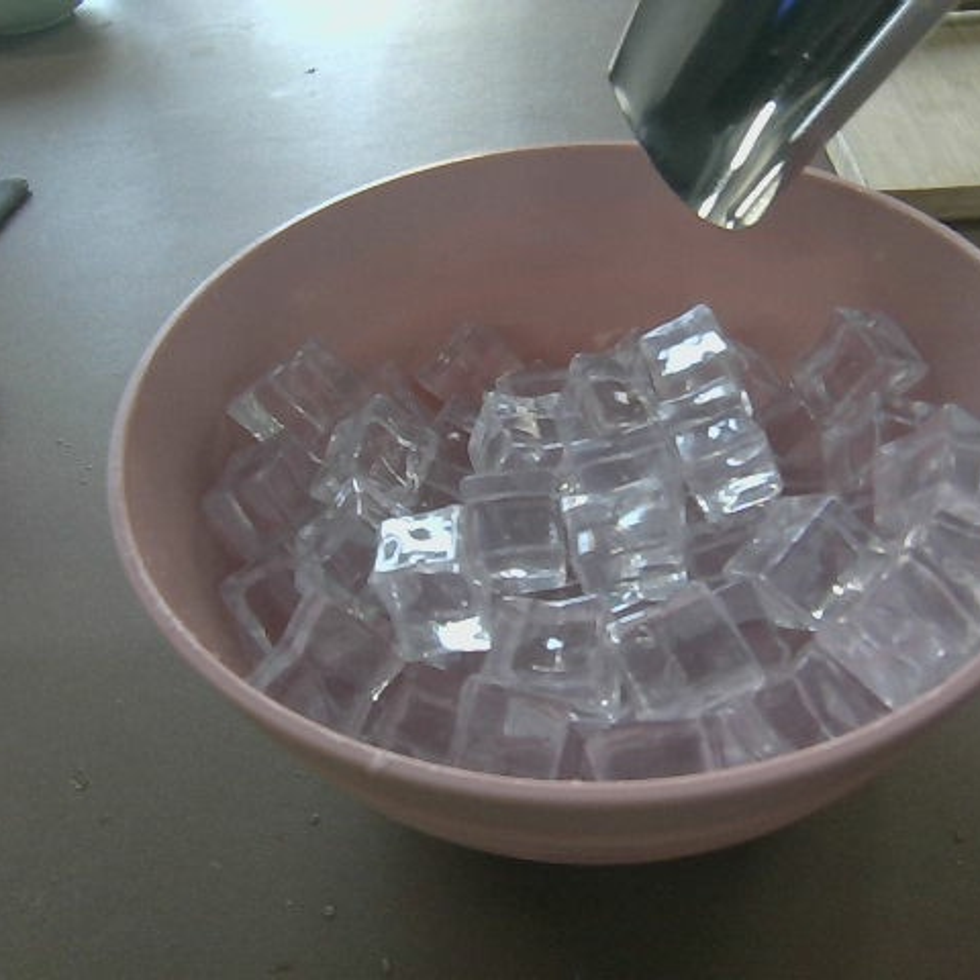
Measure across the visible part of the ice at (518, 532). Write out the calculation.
Real size ~ 2.2 cm
Edges: (466, 538), (559, 528)
Apparent size = sqrt((559 - 466)**2 + (538 - 528)**2) = 94 px
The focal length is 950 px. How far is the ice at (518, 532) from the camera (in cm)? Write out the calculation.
Depth = focal length * real size / apparent size = 950 * 2.2 / 94 = 22.2 cm
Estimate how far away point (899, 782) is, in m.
0.235
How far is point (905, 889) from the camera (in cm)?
21.7
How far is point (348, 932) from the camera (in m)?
0.219
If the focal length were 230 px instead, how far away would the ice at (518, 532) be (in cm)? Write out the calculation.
Depth = focal length * real size / apparent size = 230 * 2.2 / 94 = 5.4 cm
